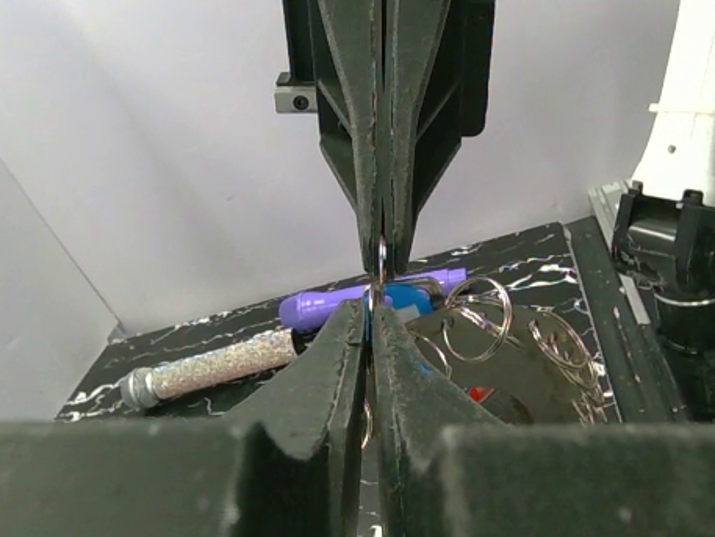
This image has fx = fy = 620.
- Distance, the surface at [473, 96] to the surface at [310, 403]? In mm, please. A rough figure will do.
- The distance is about 159mm.
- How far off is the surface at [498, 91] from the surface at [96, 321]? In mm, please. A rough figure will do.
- The distance is about 690mm.
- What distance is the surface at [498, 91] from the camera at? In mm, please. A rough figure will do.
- Roughly 705mm from the viewpoint.
